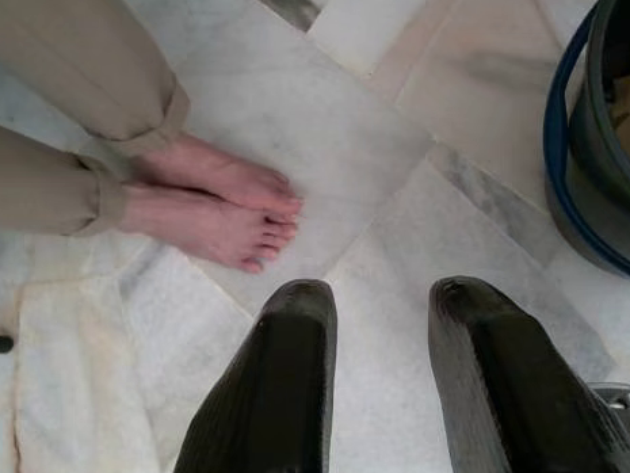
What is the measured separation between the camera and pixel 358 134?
70.8 centimetres

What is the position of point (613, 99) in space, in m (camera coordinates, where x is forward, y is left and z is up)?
(0.585, -0.323, 0.148)

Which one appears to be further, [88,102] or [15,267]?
[15,267]

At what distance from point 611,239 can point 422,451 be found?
0.320 meters

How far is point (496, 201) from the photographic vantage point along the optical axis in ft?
2.176

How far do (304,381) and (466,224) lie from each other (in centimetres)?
62.9

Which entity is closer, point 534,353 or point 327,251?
point 534,353

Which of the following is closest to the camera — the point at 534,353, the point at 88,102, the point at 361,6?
the point at 534,353

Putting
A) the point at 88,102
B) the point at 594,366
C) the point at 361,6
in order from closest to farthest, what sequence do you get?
the point at 88,102
the point at 594,366
the point at 361,6

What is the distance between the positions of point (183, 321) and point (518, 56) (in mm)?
542

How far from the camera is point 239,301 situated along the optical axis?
698 mm

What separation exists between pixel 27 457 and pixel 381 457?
46.5 cm

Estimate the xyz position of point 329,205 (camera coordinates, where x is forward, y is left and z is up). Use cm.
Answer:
(69.8, -1.9, 3.9)

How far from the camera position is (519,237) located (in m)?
0.650

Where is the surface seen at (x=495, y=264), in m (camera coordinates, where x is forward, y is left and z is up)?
(0.650, -0.216, -0.034)

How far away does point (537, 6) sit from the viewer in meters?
0.697

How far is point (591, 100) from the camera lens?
376 mm

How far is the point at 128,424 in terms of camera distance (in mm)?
704

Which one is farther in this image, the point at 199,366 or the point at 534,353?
the point at 199,366

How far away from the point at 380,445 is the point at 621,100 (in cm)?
46.5

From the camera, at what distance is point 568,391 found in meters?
0.063

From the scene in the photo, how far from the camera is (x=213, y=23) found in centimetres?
77.4

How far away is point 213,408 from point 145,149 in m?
0.590
